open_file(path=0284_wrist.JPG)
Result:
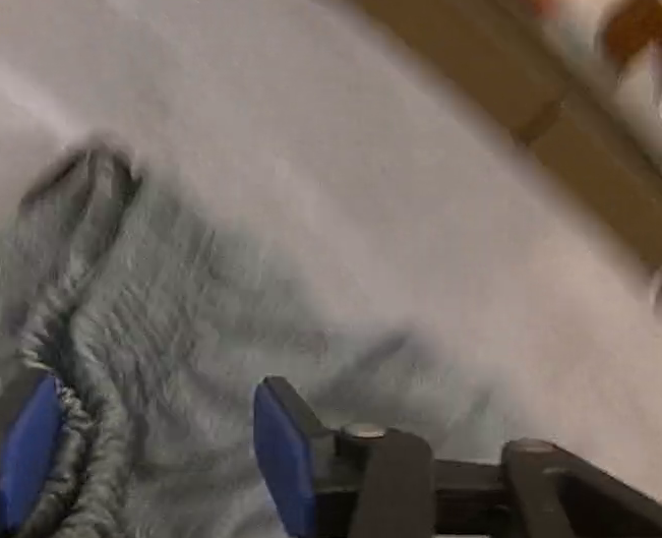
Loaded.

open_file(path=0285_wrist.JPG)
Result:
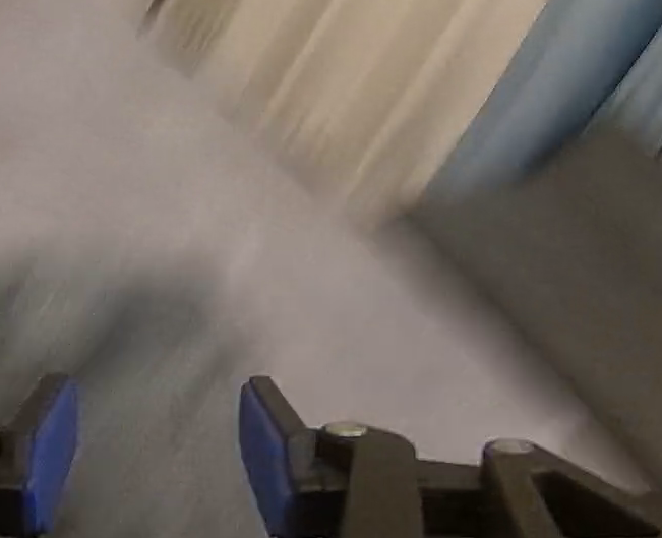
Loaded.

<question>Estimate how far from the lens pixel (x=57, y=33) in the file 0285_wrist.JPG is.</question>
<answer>about 48.4 centimeters</answer>
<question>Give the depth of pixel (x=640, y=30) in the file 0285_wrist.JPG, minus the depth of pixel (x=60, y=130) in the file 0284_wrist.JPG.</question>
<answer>116.5 centimeters</answer>
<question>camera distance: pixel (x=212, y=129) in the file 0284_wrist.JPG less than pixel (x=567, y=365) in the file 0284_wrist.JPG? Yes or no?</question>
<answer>yes</answer>
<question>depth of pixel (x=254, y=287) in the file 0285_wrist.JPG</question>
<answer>about 35.9 centimeters</answer>
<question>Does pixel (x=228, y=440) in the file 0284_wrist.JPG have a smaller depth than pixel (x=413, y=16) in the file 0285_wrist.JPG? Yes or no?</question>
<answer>yes</answer>
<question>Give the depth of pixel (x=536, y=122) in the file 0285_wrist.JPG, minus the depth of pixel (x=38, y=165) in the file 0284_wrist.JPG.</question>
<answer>128.5 centimeters</answer>
